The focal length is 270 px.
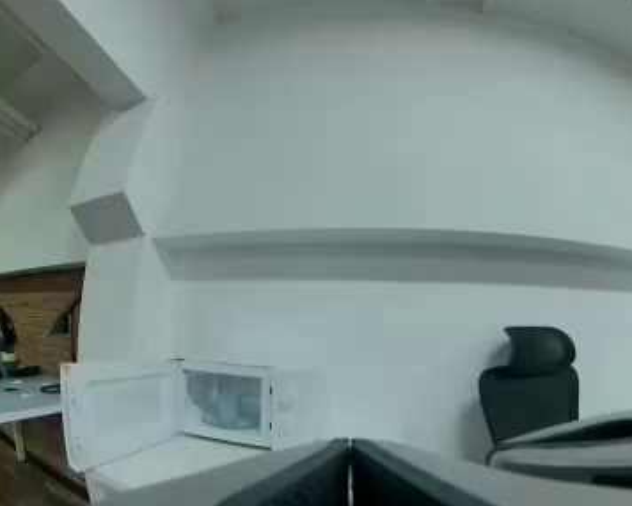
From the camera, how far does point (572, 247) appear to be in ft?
2.649

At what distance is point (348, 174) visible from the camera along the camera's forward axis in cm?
98.1

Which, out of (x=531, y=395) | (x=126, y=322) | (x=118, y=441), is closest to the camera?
(x=118, y=441)

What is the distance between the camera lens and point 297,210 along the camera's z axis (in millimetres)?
983

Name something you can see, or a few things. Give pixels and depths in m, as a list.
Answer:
- microwave (213, 402): 0.759 m

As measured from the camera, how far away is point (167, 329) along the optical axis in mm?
1132

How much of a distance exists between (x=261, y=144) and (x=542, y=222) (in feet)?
3.687

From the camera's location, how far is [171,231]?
108.8cm

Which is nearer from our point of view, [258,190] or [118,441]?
[118,441]

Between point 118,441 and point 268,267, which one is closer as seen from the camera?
point 118,441

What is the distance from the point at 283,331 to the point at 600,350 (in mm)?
1394

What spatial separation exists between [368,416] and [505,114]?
1354 millimetres

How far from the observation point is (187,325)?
1.120 metres

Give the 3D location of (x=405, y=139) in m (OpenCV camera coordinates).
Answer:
(0.327, -0.443, 0.977)

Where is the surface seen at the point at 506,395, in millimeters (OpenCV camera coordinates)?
(611, 439, 645)

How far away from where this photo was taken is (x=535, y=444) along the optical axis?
76 millimetres

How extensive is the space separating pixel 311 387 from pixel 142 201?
1.015 meters

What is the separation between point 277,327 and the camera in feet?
3.393
